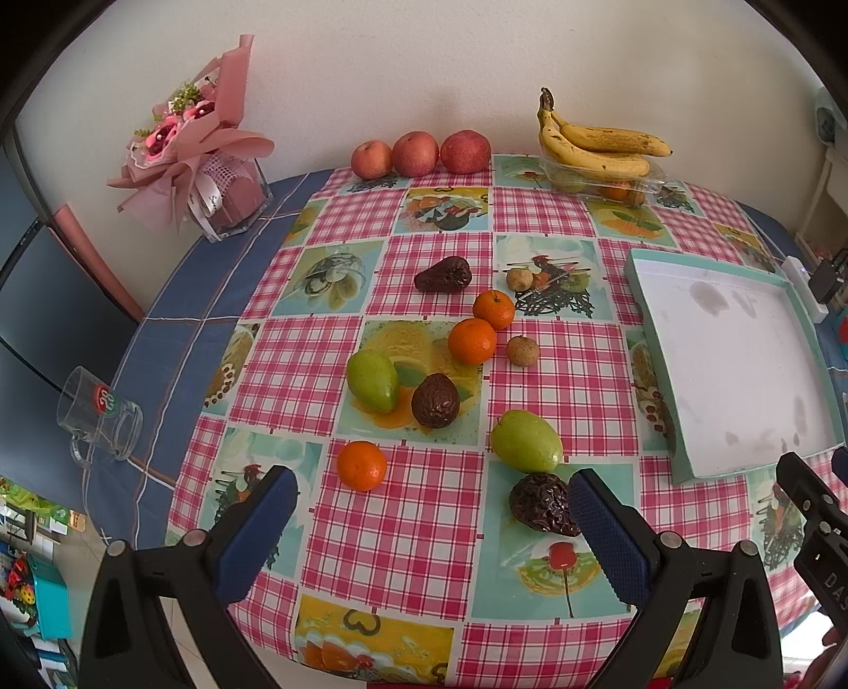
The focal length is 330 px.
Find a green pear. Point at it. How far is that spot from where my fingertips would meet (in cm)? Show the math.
Where the fingertips would meet: at (428, 457), depth ≈ 13.1 cm
Green pear: at (522, 439), depth ≈ 20.0 cm
Forward = object depth - fingertip depth = 20.0 - 13.1 = 6.9 cm
Right of the fingertips ≈ 6.0 cm
Down from the fingertips ≈ 0.8 cm
Distance = √(forward² + right² + down²) = √(6.9² + 6.0² + 0.8²) = 9.2 cm
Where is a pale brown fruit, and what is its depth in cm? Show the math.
Location: (522, 350)
Edges: (506, 351), (539, 351)
Size in pixels = 539 - 506 = 33 px
Actual size ≈ 2.6 cm
Depth = focal length · actual size / size in pixels = 330 · 2.6 / 33 = 26.0 cm
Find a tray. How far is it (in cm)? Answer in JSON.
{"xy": [705, 336], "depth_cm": 24.2}
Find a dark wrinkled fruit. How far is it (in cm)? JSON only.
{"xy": [540, 496], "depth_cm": 18.2}
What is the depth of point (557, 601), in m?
0.167
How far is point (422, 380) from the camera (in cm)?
27.1
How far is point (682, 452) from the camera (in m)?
0.178
